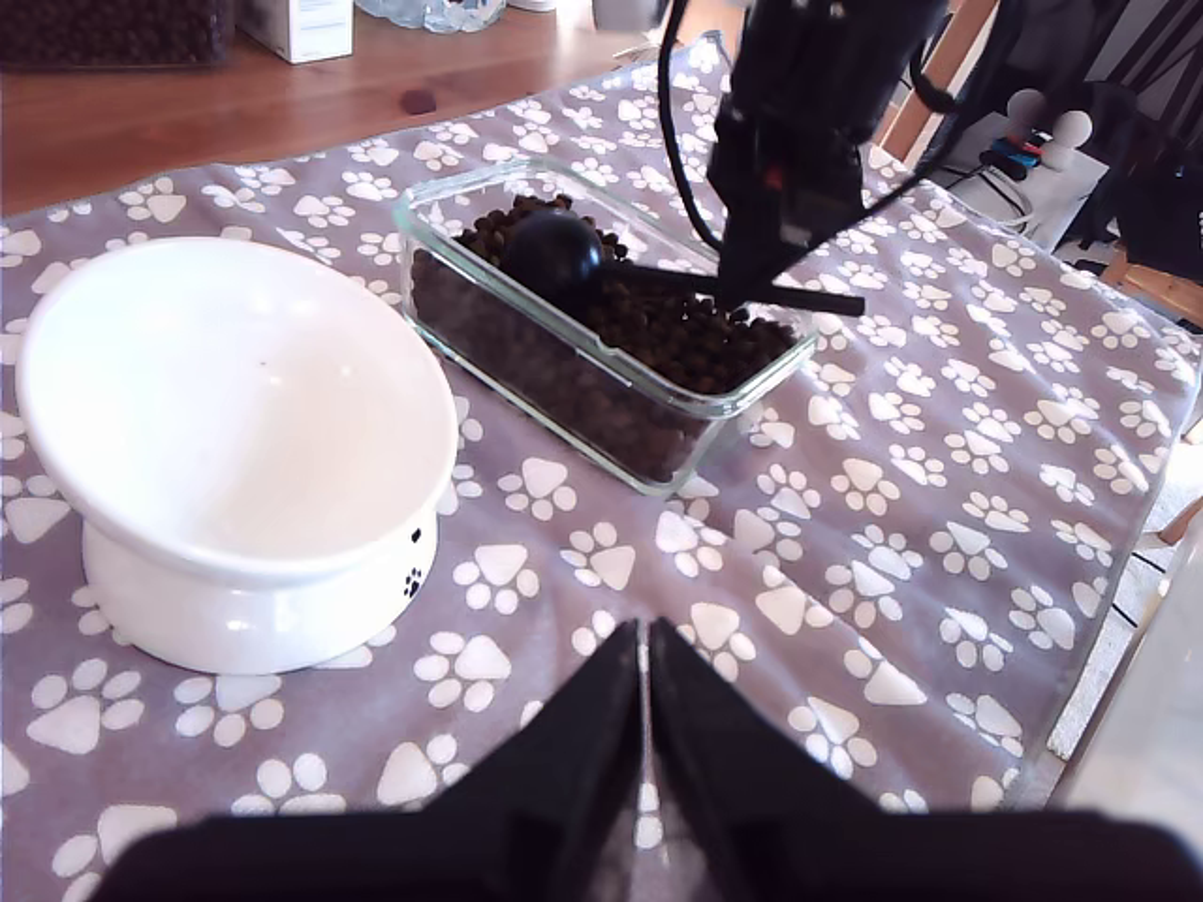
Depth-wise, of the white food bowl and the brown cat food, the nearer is the white food bowl.
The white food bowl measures 126 mm across.
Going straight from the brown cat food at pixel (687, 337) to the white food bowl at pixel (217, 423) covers 210 mm.
